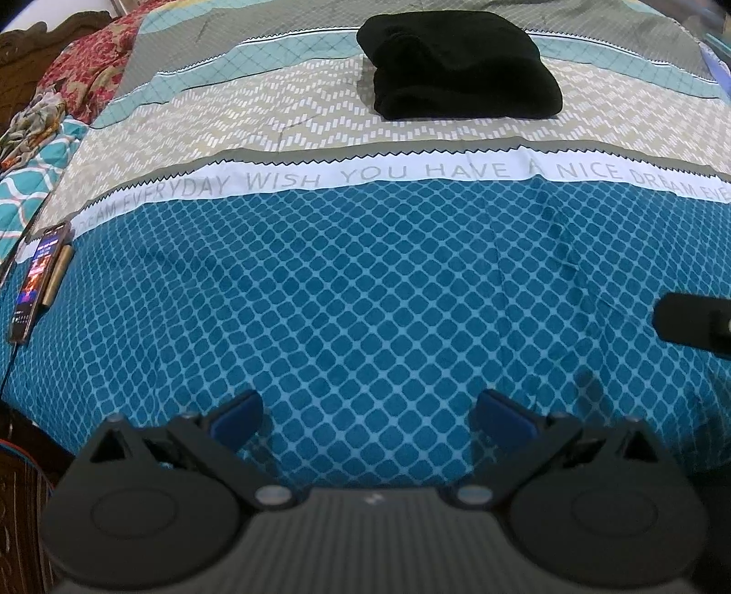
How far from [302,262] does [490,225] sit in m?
0.11

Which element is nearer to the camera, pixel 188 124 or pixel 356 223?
pixel 356 223

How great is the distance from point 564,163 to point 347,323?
0.637 feet

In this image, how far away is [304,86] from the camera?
0.31m

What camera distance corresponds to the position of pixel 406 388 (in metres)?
0.14

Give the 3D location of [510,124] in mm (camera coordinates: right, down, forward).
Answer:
(114, -158, 237)

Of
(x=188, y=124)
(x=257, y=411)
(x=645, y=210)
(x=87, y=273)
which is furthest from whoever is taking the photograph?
(x=188, y=124)

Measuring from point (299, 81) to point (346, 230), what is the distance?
25.9cm

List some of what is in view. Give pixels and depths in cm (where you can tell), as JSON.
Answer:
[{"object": "black pants", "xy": [457, 68], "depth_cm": 21.4}, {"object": "phone", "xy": [39, 278]}]

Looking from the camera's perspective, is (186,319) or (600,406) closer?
(600,406)

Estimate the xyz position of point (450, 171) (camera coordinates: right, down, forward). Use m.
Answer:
(0.052, -0.098, 0.216)

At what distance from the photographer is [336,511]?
5.5cm

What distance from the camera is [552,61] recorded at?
30.8 cm

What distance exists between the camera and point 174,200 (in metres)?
0.23

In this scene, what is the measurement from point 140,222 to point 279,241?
0.14m

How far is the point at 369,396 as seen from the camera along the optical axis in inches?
5.74

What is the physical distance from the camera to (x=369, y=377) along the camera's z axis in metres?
0.15

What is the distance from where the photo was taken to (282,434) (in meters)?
0.14
